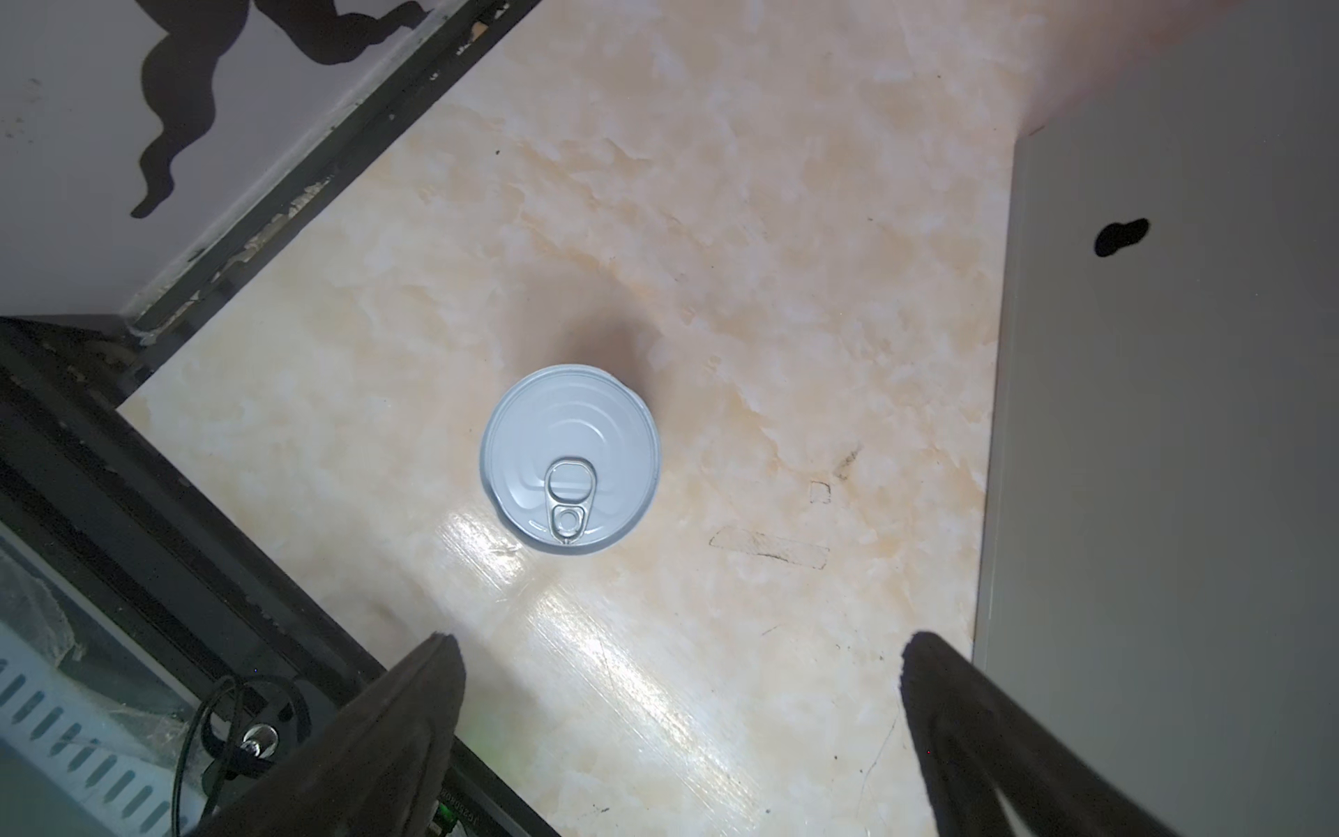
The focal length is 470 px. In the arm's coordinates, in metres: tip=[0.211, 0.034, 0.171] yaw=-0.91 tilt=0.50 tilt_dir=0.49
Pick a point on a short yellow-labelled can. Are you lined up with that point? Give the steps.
Short yellow-labelled can: at (570, 459)
Where the gripper would land: (645, 504)
Gap right in the picture ≈ -0.032 m
Gap up in the picture ≈ 0.030 m
Picture right, in the arm's axes = (cos(yaw), sin(yaw)) = (cos(-0.91), sin(-0.91)) = (0.614, -0.790)
Picture up, in the arm's axes = (-sin(yaw), cos(yaw)) = (0.790, 0.614)
Move = gap right * picture right + gap up * picture up = -0.032 * (0.614, -0.790) + 0.030 * (0.790, 0.614) = (0.004, 0.044) m
Target = tip + move = (0.211, 0.034) + (0.004, 0.044) = (0.215, 0.078) m
Length of the move = sqrt(0.004^2 + 0.044^2) = 0.044 m
Lined up (within 0.02 m)? 0.044 >= 0.02, so no
